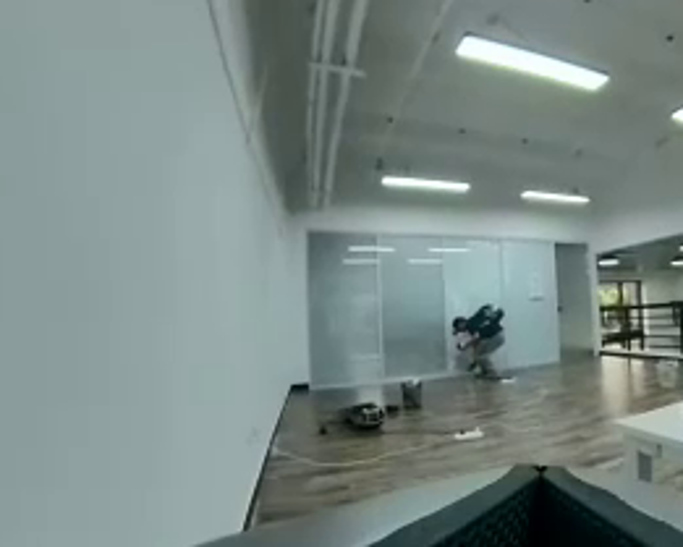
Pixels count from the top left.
The point at column 351, row 121: how much farther than the point at column 189, row 404 (meters)? Digits only. 3.64
What depth does the camera see the point at column 467, row 142 at (meters)? Digits only. 5.29
The point at column 681, row 90 is less than 2.3m from camera, true? No
